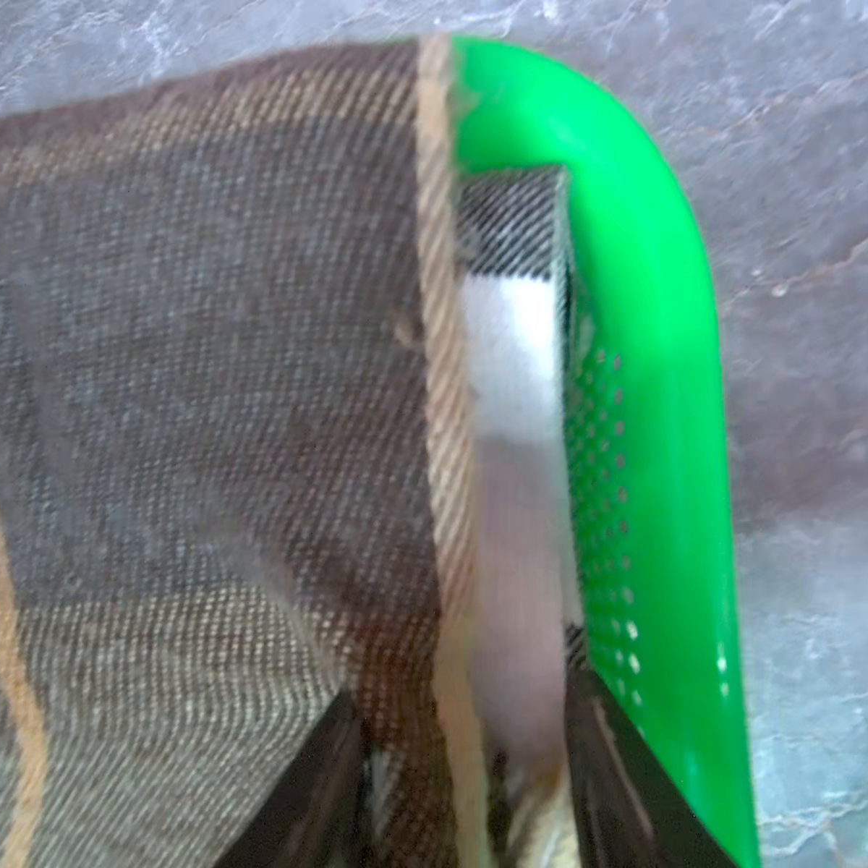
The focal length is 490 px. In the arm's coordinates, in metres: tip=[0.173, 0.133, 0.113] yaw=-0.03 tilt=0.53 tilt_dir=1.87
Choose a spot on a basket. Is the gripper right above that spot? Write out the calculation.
Basket: at (646, 417)
Where the gripper would land: (518, 571)
Offset right in the image ≈ 0.034 m
Offset up in the image ≈ 0.054 m
Image right, in the arm's axes = (cos(yaw), sin(yaw)) = (cos(-0.03), sin(-0.03)) = (1.000, -0.030)
Image up, in the arm's axes = (-sin(yaw), cos(yaw)) = (0.030, 1.000)
Move = offset right · image right + offset up · image up = 0.034 · (1.000, -0.030) + 0.054 · (0.030, 1.000) = (0.036, 0.053) m
Target = tip + move = (0.173, 0.133) + (0.036, 0.053) = (0.209, 0.186) m
Distance to move = √(0.036² + 0.053²) = 0.064 m
Lined up (within 0.02 m)? 0.064 ≥ 0.02, so no
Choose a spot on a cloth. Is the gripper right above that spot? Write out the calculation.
Cloth: at (188, 305)
Where the gripper would land: (518, 571)
Offset right in the image ≈ -0.051 m
Offset up in the image ≈ 0.071 m
Image right, in the arm's axes = (cos(yaw), sin(yaw)) = (cos(-0.03), sin(-0.03)) = (1.000, -0.030)
Image up, in the arm's axes = (-sin(yaw), cos(yaw)) = (0.030, 1.000)
Move = offset right · image right + offset up · image up = -0.051 · (1.000, -0.030) + 0.071 · (0.030, 1.000) = (-0.049, 0.073) m
Target = tip + move = (0.173, 0.133) + (-0.049, 0.073) = (0.124, 0.206) m
Distance to move = √((-0.049)² + 0.073²) = 0.088 m
Lined up (within 0.02 m)? 0.088 ≥ 0.02, so no
